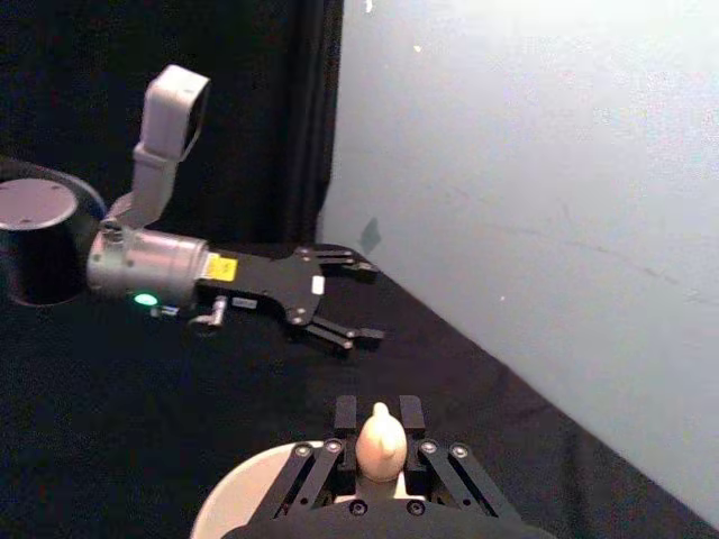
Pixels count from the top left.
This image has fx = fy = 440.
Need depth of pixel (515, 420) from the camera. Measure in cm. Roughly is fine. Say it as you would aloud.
Forty-five centimetres
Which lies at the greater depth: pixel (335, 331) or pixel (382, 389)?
Pixel (382, 389)
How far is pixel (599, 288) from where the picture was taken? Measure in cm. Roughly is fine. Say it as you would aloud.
Forty-five centimetres
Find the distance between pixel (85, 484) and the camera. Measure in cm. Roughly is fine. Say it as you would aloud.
Thirty-two centimetres
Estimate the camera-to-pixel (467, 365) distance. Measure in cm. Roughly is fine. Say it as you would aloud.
Fifty-four centimetres
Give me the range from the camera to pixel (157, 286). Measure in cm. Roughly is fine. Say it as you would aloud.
Thirty-three centimetres
